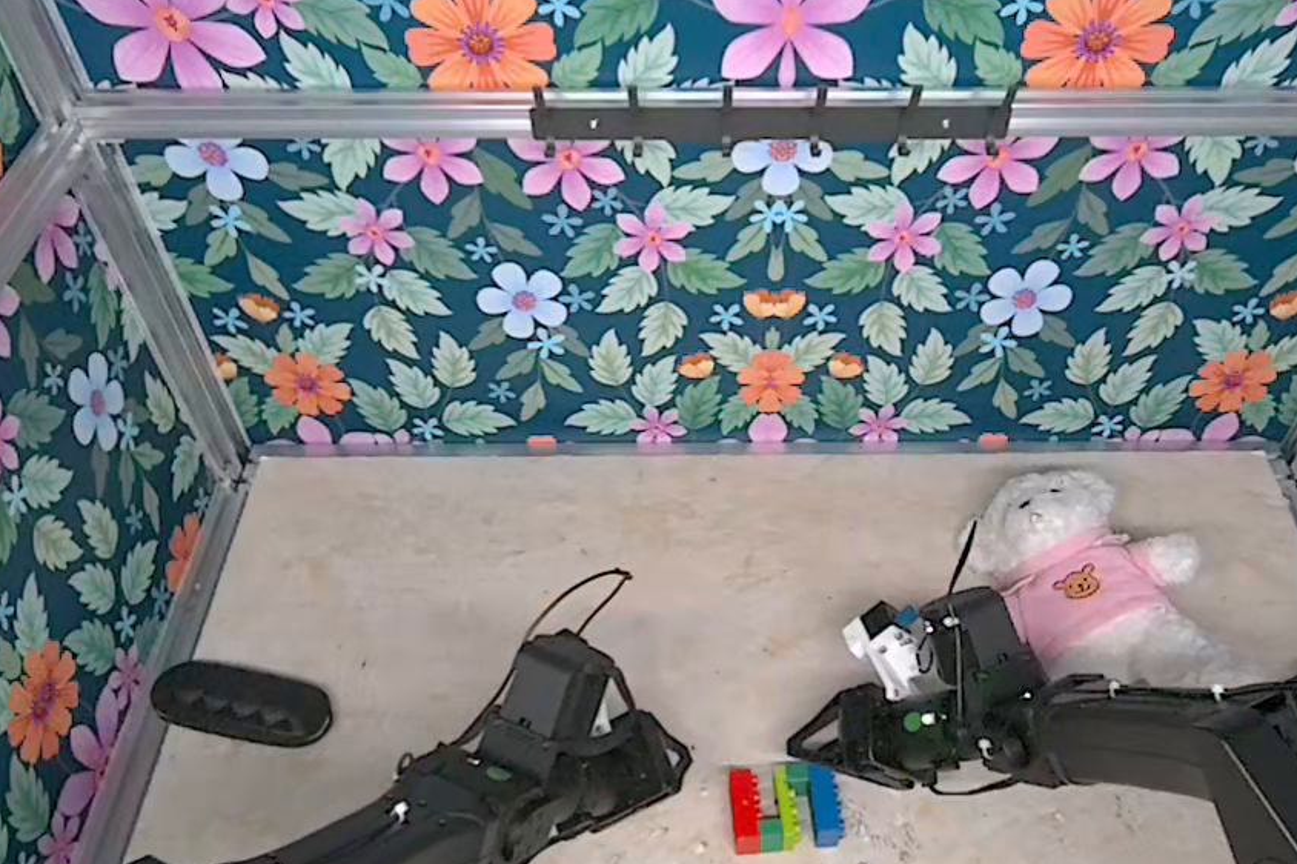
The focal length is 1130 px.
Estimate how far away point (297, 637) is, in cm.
107.4
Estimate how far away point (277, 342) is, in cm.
115.4
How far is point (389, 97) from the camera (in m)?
0.94
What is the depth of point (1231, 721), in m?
0.56
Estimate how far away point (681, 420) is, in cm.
123.0
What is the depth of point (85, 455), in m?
1.01
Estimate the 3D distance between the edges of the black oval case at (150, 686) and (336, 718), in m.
0.17
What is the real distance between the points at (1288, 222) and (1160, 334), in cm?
15.4
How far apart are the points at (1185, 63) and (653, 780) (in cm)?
72.2
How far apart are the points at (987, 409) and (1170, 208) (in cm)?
27.6
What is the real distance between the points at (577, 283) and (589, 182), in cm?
11.4
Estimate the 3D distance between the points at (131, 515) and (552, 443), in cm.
42.8
